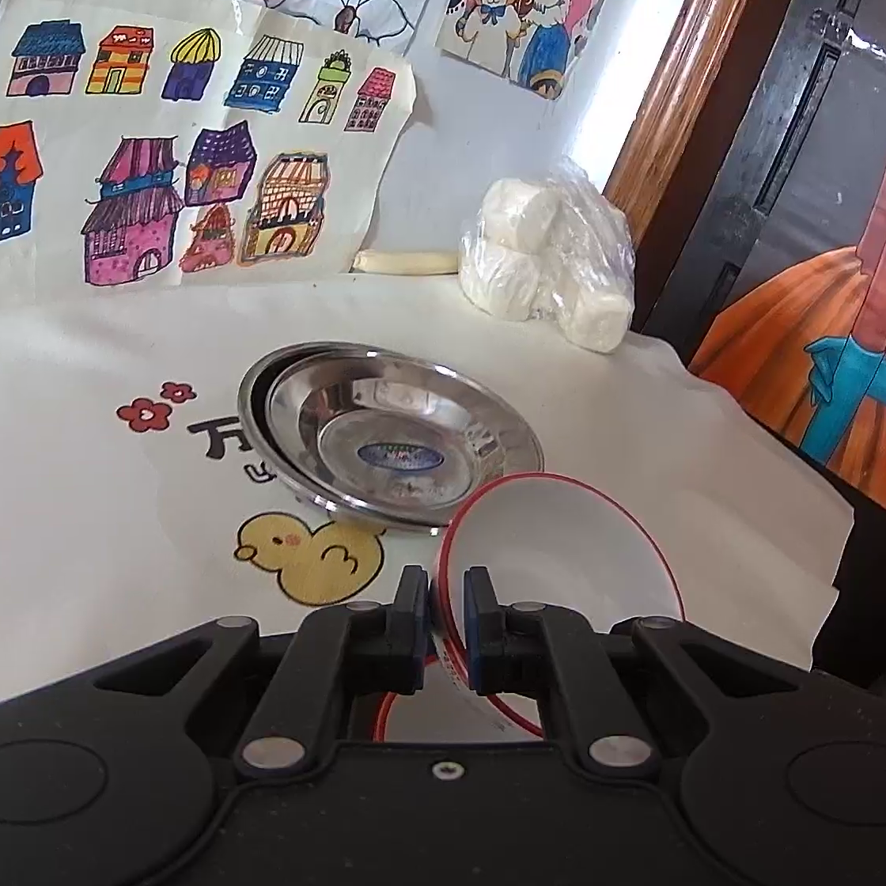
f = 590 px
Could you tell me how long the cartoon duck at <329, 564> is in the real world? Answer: 6.8 centimetres.
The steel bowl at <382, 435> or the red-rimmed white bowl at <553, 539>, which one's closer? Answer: The red-rimmed white bowl.
